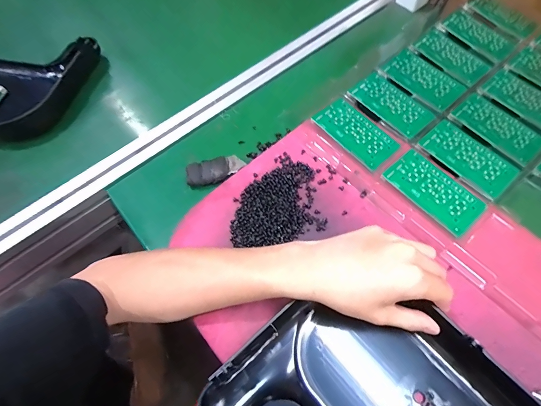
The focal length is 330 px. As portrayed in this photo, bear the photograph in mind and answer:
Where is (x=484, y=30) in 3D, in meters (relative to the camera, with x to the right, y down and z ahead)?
(0.329, -0.265, 0.510)

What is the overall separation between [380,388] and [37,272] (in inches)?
17.63

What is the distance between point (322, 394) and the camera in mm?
297

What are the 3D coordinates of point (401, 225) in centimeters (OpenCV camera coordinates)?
(14.6, 2.5, 37.2)

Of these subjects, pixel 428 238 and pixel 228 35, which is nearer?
pixel 428 238

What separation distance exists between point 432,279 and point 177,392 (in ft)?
2.697

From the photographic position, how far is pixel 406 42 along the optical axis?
0.501 m

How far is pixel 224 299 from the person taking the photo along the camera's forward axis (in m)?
0.298

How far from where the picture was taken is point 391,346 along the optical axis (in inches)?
12.41

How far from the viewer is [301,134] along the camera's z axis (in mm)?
430

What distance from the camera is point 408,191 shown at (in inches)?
15.06

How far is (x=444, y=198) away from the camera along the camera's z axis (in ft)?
1.235

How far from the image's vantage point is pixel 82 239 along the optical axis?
1.533 feet

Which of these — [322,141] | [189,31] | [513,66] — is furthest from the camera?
[189,31]

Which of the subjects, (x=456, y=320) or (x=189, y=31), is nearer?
(x=456, y=320)

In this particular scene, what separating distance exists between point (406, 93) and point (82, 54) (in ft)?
1.542

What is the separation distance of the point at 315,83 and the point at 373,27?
17.3 centimetres

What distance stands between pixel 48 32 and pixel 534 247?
1163 millimetres

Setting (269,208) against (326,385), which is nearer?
(326,385)

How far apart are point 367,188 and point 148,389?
2.649 ft

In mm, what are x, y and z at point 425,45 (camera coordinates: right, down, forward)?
(228, -232, 490)

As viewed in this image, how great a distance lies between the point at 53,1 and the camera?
79.0 cm

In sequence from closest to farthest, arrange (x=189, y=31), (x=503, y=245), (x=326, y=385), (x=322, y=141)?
(x=326, y=385) → (x=503, y=245) → (x=322, y=141) → (x=189, y=31)
